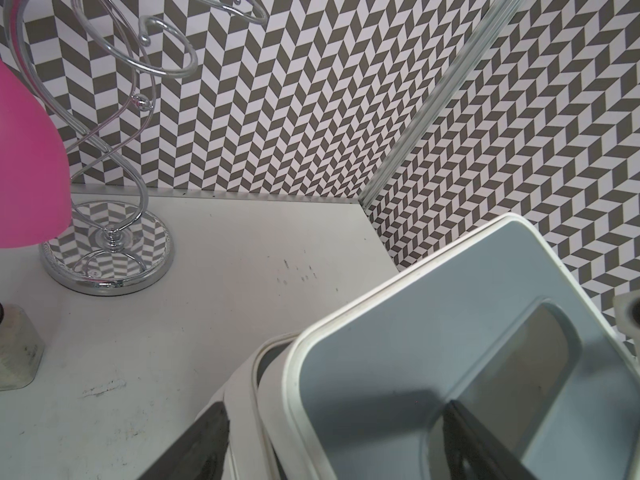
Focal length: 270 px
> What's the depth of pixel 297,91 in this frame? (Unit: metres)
approximately 0.485 metres
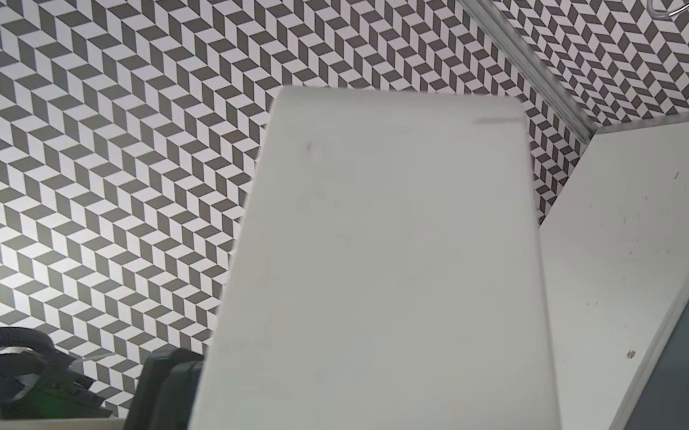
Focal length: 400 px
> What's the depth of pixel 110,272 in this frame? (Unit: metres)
approximately 0.690 metres
